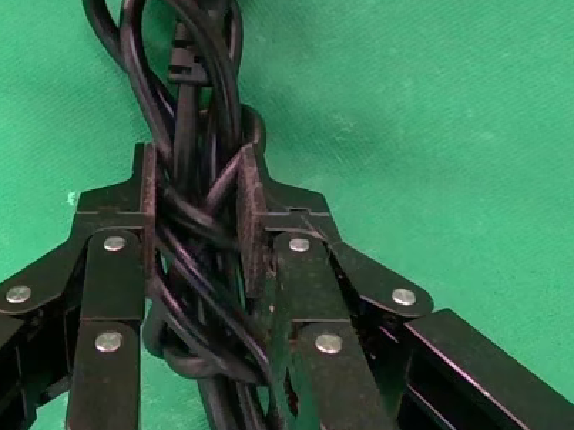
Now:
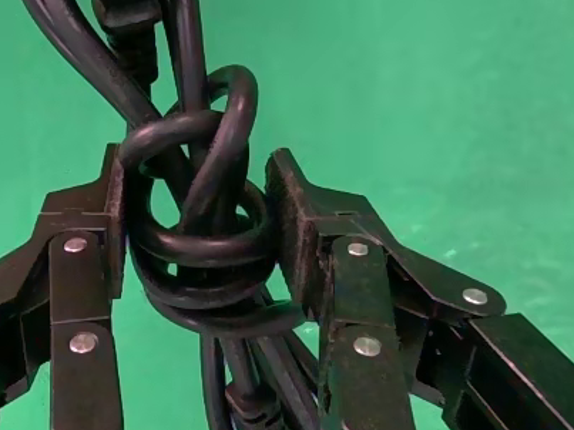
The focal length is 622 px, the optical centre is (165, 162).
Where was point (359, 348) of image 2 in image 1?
on the gripper
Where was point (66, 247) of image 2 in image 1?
on the gripper
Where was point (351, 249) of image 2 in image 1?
on the gripper
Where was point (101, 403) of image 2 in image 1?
on the gripper
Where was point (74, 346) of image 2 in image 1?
on the gripper
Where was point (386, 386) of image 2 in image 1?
on the gripper
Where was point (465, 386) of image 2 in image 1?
on the gripper
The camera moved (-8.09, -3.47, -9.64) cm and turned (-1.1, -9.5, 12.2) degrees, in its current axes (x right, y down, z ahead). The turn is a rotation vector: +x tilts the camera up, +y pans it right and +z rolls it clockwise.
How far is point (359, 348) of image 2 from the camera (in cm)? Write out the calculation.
Same point in image 1: it moves with the camera, so can't triangulate
Estimated depth ≈ 9.5 cm
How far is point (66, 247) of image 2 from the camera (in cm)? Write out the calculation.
Same point in image 1: it moves with the camera, so can't triangulate
Estimated depth ≈ 12.1 cm
